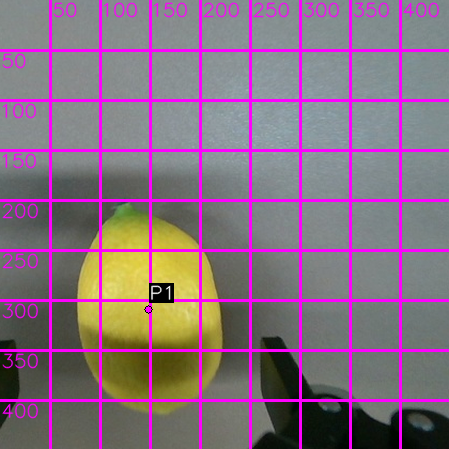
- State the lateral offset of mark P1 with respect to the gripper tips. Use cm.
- 0.4 centimeters right
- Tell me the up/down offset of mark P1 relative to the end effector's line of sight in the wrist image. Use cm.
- 1.9 centimeters up
